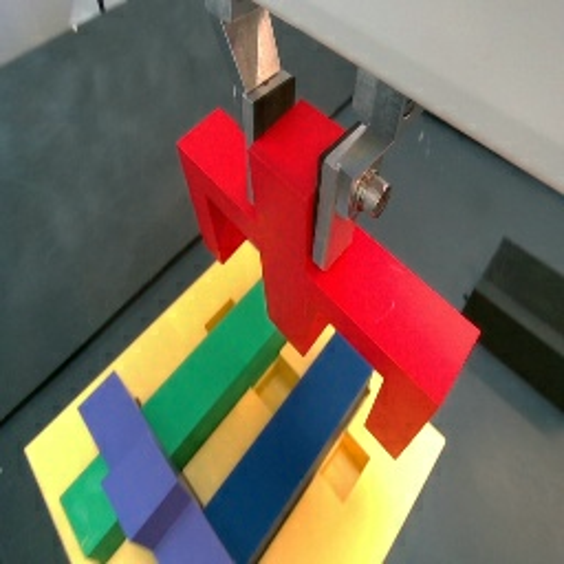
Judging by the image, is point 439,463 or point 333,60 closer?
point 439,463

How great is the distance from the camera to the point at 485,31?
56 mm

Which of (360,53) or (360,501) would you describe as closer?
(360,53)

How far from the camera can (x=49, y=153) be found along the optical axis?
342 mm

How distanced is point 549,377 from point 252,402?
0.271 meters

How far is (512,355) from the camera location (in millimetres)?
331

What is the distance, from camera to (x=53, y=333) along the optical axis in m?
0.346

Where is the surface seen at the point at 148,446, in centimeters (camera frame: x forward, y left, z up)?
(18.9, 7.0, -6.7)

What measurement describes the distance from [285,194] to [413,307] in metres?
0.061

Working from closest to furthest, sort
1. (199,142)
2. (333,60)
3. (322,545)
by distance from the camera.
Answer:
(199,142) → (322,545) → (333,60)

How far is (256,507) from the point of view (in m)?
0.216

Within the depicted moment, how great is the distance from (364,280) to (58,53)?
1.210ft

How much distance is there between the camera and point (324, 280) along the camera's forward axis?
14.4cm

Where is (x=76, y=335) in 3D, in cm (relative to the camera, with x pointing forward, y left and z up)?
(35.6, 20.7, -4.0)

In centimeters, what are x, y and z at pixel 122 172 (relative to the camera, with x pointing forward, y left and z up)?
(37.6, 16.8, 9.2)

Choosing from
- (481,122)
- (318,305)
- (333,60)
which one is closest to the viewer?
(481,122)

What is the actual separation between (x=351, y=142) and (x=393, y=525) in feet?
0.680

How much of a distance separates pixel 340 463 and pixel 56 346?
0.951 feet

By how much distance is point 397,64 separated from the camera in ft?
0.228

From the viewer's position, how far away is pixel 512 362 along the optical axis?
13.16 inches

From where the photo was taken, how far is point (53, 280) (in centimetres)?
34.5

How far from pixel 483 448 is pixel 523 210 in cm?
25.8
